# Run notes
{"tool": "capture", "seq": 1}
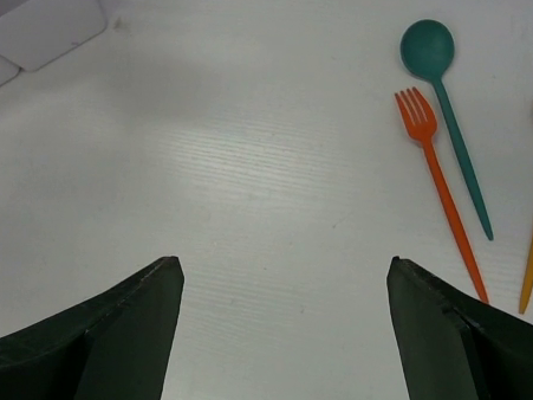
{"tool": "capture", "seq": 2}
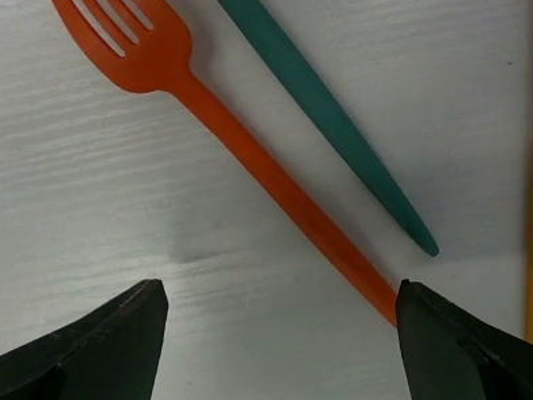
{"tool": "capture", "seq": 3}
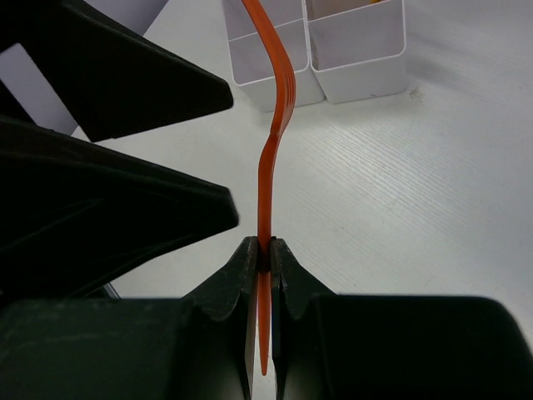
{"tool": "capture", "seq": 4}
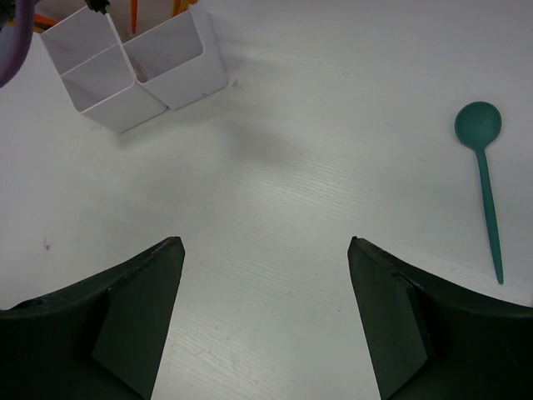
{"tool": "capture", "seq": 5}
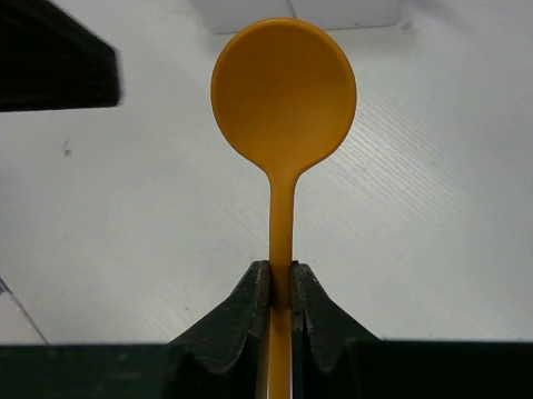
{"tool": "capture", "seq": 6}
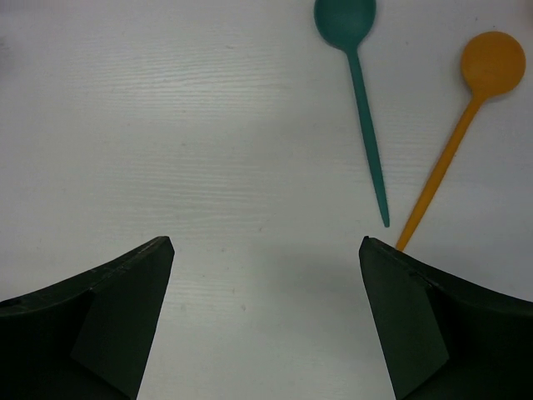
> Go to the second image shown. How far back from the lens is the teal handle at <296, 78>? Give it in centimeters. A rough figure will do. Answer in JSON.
{"estimate_cm": 14}
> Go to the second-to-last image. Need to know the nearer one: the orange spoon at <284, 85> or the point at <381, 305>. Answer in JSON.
{"estimate": "orange spoon at <284, 85>"}
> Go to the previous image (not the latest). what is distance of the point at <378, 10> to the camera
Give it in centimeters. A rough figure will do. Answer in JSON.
{"estimate_cm": 37}
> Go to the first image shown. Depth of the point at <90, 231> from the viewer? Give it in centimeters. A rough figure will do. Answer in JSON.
{"estimate_cm": 40}
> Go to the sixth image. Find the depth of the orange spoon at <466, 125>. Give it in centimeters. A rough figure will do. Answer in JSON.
{"estimate_cm": 23}
